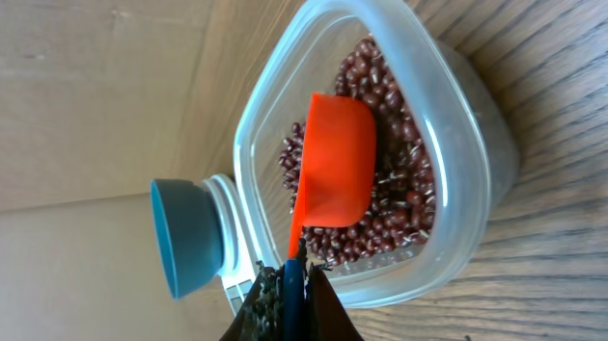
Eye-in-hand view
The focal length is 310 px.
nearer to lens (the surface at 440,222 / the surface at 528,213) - the surface at 440,222
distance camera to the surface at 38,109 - 54.4 cm
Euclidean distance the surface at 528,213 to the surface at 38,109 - 71.0 cm
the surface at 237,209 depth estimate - 40.0 cm
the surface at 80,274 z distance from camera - 99.9 cm
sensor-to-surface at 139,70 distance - 52.7 cm
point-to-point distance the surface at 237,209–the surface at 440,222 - 33.9 cm
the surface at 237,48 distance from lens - 37.9 cm
